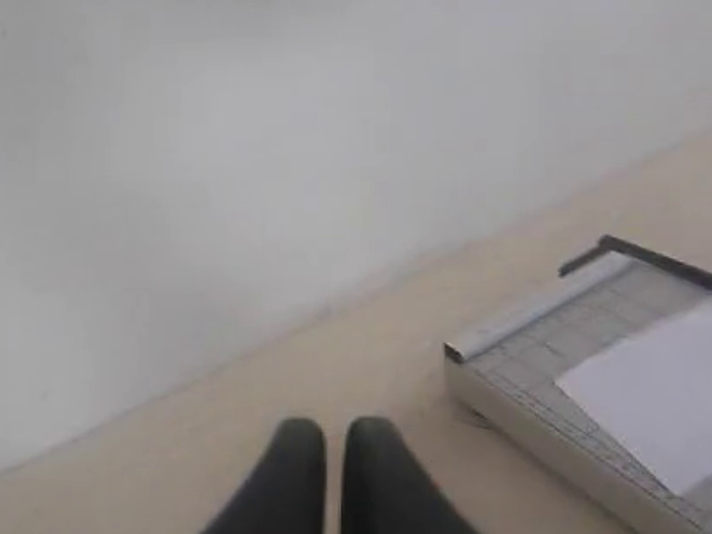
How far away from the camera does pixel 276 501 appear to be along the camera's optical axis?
0.089m

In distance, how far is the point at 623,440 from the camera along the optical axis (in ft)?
1.629

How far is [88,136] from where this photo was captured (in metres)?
0.532

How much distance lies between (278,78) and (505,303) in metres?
0.259

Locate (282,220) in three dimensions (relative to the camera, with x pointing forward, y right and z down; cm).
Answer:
(63.9, -5.6, -3.5)

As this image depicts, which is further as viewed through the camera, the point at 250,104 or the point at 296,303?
the point at 296,303

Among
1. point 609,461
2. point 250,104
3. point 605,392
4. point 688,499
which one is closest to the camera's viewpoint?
point 688,499

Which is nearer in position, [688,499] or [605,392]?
[688,499]

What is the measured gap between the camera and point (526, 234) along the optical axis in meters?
0.775

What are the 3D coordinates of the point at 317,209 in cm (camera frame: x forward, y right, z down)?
(65.3, -3.0, -4.4)

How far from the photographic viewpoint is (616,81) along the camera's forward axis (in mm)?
779

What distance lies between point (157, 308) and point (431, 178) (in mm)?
250

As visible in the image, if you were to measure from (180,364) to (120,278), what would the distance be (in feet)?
0.303

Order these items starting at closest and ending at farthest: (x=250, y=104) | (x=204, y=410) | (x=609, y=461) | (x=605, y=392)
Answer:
(x=609, y=461) < (x=605, y=392) < (x=250, y=104) < (x=204, y=410)

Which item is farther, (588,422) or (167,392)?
(167,392)

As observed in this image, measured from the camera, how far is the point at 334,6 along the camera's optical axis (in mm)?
589

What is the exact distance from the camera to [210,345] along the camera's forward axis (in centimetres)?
64.8

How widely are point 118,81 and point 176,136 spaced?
5.4 cm

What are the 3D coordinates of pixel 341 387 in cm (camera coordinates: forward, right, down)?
(63.7, -1.1, 9.1)

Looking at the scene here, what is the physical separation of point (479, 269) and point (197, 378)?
0.260 m

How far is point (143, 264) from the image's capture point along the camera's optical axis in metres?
0.589

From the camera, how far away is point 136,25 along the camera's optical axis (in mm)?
520

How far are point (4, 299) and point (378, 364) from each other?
273mm
